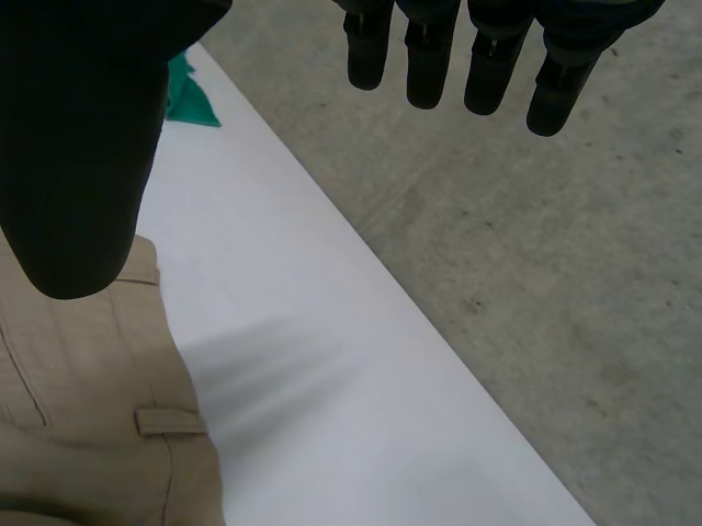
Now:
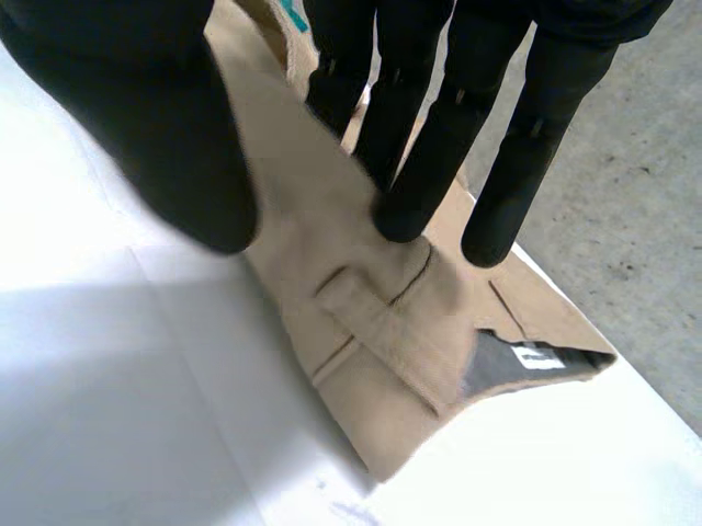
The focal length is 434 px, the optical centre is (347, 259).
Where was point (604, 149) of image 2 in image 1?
[460, 205]
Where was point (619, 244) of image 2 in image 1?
[470, 284]
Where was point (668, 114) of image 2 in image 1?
[504, 181]
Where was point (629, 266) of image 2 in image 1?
[477, 302]
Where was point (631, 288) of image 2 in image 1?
[479, 320]
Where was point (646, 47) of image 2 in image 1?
[489, 124]
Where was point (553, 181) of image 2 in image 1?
[422, 228]
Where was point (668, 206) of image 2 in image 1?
[504, 255]
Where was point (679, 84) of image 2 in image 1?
[511, 158]
